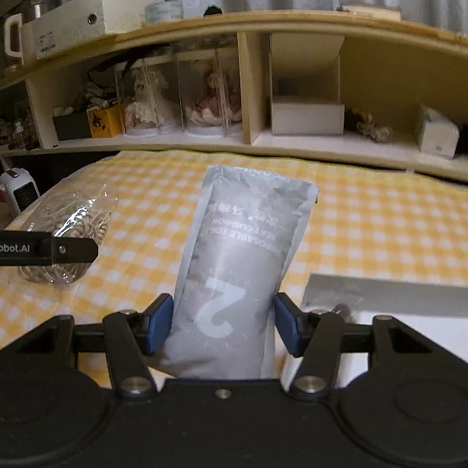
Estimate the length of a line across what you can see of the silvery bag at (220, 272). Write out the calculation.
Physical size ≈ 4.6 cm
Opposite edges: (181, 263), (278, 287)
Size in the image = √((278 - 181)² + (287 - 263)²) = 100 px
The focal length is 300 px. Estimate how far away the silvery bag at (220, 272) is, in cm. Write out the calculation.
Distance = focal length × physical size / size in the image = 300 × 4.6 / 100 = 13.8 cm
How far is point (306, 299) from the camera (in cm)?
31.8
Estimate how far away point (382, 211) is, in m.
0.442
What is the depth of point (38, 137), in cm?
80.7
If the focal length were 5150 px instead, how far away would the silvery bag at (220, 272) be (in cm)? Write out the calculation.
Distance = focal length × physical size / size in the image = 5150 × 4.6 / 100 = 236.9 cm
